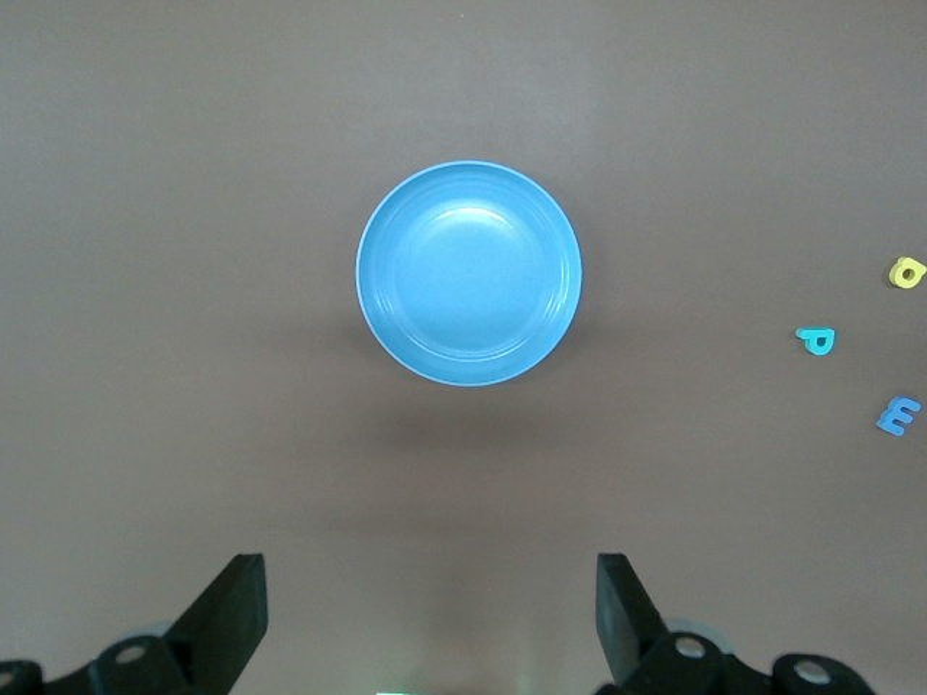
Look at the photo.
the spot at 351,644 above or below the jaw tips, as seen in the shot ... below
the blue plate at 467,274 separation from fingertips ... 37.2 cm
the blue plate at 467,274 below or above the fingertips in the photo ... above
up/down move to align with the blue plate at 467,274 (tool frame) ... up: 10.4 cm
